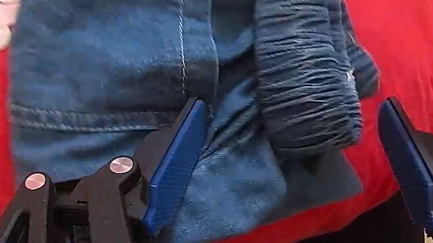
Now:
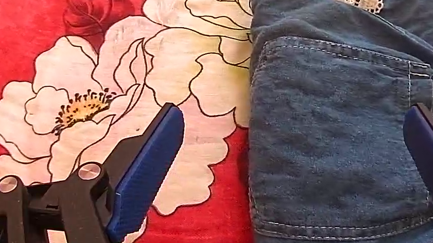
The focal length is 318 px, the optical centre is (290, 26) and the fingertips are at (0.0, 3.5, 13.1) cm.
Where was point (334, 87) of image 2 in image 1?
out of view
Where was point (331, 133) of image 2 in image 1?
[78, 3]
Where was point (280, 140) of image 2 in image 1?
[28, 10]
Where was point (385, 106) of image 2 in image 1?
out of view
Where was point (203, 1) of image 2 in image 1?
out of view
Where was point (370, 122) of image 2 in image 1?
out of view
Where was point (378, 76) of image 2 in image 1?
out of view
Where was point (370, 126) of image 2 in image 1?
[128, 1]
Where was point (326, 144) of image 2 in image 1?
[70, 15]
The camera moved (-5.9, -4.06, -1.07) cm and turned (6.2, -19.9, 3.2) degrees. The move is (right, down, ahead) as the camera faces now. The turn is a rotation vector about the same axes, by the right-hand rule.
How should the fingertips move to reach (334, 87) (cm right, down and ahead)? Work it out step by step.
In image 1: out of view, so can't triangulate
Estimated depth ~ 15.4 cm
Right of the camera = (x - centre x) * depth / focal length = (334 - 290) * 15.4 / 318 = 2.1 cm
Down from the camera = (y - centre y) * depth / focal length = (87 - 26) * 15.4 / 318 = 3.0 cm
Offset = (right, down, depth) - fingertips = (2.1, 3.0, 15.4) - (0.0, 3.5, 13.1) = (2.1, -0.5, 2.3) cm
Between the fingers? no
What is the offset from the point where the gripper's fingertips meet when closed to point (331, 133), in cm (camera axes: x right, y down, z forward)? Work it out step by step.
In image 1: (78, 3)
Lens distortion: too large to triangulate
Estimated depth ~ 14.1 cm
Right of the camera ~ 1.9 cm
Down from the camera ~ 5.0 cm
Offset = (right, down, depth) - fingertips = (1.9, 5.0, 14.1) - (0.0, 3.5, 13.1) = (1.9, 1.5, 1.0) cm
Between the fingers? maybe
